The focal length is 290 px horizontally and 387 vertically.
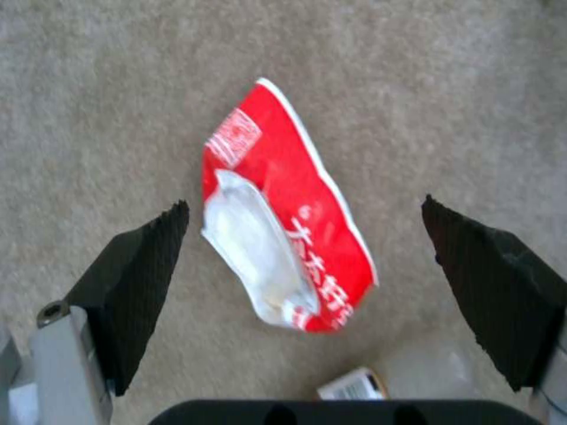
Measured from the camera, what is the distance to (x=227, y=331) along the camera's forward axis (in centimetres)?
24.5

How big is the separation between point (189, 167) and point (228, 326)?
0.343 ft

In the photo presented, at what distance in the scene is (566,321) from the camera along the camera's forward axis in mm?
72

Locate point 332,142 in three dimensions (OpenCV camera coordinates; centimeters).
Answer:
(4.6, -4.8, 26.6)

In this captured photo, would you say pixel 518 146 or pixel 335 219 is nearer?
pixel 335 219

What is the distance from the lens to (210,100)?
24.0 cm

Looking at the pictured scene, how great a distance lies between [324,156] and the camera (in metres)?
0.264

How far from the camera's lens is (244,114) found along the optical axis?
8.75 inches

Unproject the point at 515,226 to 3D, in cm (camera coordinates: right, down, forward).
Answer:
(26.0, 1.2, 31.9)

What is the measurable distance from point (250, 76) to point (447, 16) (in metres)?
0.214

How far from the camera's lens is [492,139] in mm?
311

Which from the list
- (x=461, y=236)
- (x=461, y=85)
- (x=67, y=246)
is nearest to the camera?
(x=461, y=236)

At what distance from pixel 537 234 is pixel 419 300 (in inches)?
6.41

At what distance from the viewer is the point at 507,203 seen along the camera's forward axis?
31.6 centimetres

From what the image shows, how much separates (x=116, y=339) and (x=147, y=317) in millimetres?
17

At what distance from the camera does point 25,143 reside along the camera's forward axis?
8.26 inches

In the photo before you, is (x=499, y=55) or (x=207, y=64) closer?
(x=207, y=64)
